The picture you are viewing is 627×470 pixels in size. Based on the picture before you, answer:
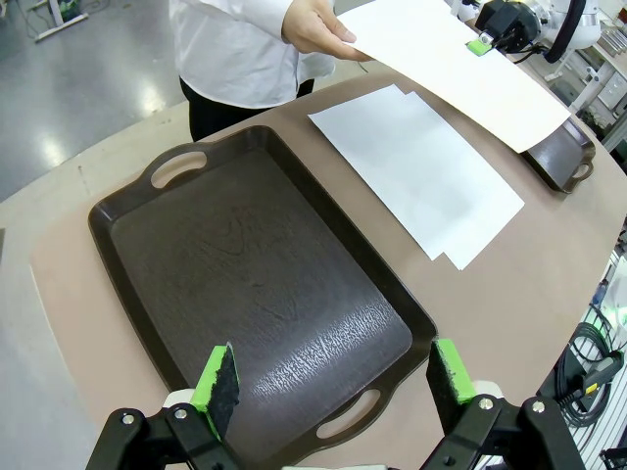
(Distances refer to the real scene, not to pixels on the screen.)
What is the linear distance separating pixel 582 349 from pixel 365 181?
0.625 metres

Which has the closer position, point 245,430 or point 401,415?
point 245,430

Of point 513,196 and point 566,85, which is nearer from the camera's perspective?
point 513,196

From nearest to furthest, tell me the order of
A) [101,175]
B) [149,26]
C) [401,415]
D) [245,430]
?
[245,430] < [401,415] < [101,175] < [149,26]

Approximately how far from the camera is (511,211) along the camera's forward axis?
1.762 feet

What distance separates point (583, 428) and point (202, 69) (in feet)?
3.511

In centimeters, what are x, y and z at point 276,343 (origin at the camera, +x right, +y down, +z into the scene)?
(-4.1, 11.7, 39.0)

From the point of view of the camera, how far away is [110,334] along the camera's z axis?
369 millimetres

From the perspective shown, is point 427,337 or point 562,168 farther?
point 562,168

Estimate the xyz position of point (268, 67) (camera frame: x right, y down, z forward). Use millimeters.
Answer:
(-82, -321, 599)

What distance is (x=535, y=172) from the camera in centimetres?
59.2

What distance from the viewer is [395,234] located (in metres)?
0.481

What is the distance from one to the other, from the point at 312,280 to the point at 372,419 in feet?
0.587

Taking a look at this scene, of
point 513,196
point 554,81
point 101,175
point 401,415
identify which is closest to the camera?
point 401,415

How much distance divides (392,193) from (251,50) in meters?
0.348

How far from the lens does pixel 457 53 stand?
1.254 ft

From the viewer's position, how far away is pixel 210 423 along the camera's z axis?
0.096 meters

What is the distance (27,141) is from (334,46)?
6.496ft

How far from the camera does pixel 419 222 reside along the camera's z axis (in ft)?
1.626

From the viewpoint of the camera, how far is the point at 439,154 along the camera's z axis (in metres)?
0.562

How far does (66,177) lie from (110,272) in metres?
1.460

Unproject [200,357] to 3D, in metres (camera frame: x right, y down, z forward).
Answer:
(-0.126, 0.132, 0.369)

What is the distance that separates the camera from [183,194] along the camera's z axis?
45.4cm
